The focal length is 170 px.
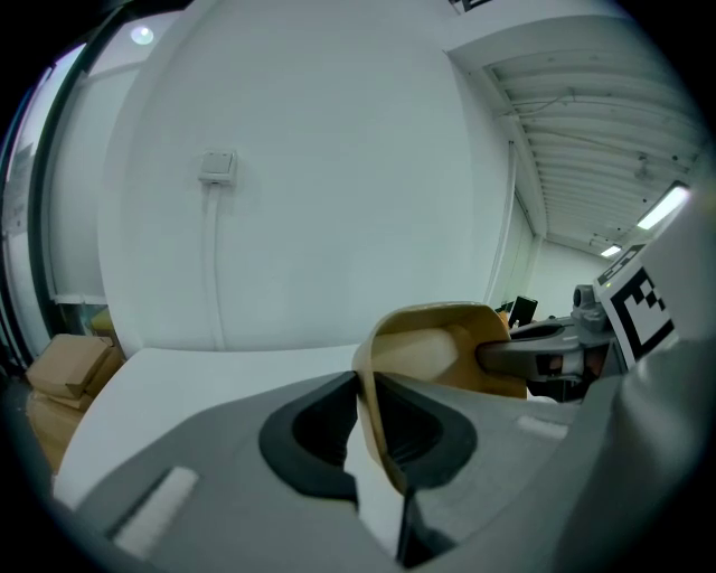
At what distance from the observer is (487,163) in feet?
2.729

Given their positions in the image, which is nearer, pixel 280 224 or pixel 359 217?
pixel 280 224

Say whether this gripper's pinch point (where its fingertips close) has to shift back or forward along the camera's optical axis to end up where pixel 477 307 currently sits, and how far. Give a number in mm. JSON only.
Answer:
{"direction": "forward", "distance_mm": 42}

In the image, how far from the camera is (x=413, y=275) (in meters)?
0.748

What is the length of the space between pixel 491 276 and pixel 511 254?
55.84 inches

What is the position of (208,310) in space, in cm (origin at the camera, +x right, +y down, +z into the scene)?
(-42.6, 6.0, 37.8)

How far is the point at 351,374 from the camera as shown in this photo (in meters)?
0.102

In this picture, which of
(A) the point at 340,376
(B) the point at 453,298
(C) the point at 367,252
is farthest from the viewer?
(B) the point at 453,298

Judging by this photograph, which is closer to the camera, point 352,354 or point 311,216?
point 311,216

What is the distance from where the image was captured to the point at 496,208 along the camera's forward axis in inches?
41.75

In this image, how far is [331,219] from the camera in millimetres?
485

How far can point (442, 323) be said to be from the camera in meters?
0.159

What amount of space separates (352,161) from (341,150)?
48 millimetres

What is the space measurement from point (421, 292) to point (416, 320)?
0.726 m

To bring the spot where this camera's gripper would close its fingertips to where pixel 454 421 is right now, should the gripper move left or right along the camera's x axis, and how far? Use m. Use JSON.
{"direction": "right", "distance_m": 0.027}

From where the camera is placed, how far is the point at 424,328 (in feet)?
0.506

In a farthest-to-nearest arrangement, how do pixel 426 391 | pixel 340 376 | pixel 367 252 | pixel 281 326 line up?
pixel 367 252 → pixel 281 326 → pixel 340 376 → pixel 426 391

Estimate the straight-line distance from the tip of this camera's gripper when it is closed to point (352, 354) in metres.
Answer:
0.435

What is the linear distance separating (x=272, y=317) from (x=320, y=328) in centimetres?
17.1

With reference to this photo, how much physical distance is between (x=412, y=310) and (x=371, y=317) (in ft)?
1.875

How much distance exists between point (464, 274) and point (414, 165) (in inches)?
30.60

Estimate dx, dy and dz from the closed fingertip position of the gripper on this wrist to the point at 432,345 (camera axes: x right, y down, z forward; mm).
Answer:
(62, 1, 43)

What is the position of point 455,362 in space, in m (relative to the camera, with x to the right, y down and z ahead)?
(0.098, 0.075, 0.153)

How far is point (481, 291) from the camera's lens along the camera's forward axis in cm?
131.1

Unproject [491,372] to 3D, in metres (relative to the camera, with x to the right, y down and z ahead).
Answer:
(0.144, 0.091, 0.147)

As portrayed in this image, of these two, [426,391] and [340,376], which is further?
[340,376]

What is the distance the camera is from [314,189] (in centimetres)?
43.1
